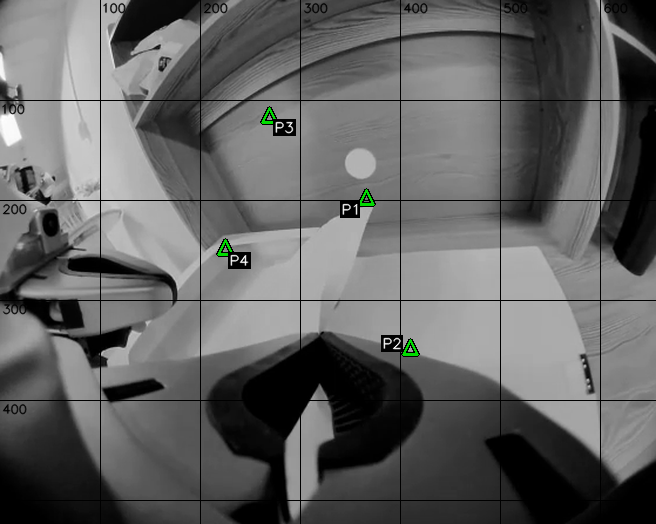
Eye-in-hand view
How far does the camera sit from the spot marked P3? 9.0 inches
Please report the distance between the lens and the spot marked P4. 11.4 inches
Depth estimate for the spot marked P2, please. 5.8 inches
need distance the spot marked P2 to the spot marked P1 9.4 inches
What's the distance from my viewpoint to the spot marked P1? 11.5 inches
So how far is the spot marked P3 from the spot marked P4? 9.5 inches
